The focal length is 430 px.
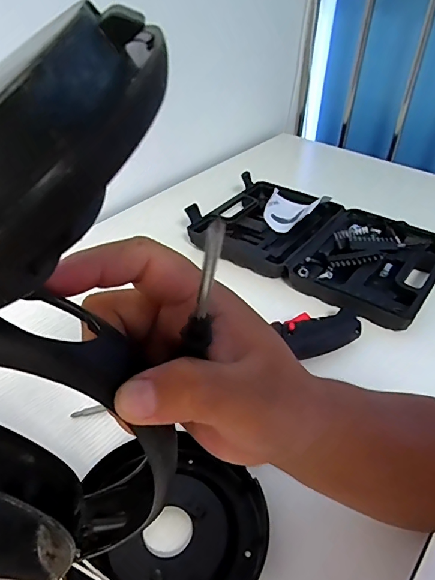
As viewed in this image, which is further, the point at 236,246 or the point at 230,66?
the point at 230,66

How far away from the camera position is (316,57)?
1070 mm

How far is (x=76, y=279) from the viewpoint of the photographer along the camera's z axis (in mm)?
149

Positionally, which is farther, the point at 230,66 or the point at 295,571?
the point at 230,66

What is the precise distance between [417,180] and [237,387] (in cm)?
93.1

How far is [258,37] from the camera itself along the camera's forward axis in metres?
1.126

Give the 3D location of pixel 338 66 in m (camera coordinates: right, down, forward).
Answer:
(0.287, -0.530, 1.049)

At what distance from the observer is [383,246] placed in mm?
623

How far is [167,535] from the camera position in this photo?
0.335 metres

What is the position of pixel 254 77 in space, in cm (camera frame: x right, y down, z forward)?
(9.8, -56.6, 118.4)

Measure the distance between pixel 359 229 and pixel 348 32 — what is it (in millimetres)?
575

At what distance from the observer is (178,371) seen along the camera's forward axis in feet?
0.460

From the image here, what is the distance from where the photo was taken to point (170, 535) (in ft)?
1.097

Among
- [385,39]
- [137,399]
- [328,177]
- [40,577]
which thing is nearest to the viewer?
[137,399]

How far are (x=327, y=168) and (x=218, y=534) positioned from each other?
0.961 meters

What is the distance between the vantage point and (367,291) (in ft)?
1.802

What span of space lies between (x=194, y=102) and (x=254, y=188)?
0.705 meters

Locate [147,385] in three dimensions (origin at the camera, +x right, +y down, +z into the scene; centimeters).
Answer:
(-2.3, 3.2, 14.2)

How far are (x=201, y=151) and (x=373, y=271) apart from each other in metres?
0.983

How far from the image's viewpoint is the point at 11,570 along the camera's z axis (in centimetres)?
22.2

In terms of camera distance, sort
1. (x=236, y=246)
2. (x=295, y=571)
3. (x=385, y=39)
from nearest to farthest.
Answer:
(x=295, y=571), (x=236, y=246), (x=385, y=39)

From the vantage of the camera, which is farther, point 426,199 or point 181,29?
point 181,29

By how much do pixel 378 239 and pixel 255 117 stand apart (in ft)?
2.423
